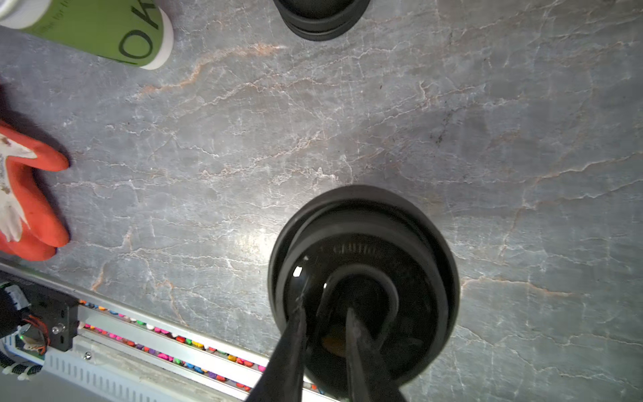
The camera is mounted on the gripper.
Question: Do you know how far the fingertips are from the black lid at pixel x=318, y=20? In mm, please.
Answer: 201

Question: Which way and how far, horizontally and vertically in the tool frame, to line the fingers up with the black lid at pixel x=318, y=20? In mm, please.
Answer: 6 left / 124 up

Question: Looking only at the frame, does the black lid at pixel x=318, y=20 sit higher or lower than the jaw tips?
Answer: higher

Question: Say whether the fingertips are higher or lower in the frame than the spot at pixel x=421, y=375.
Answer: higher

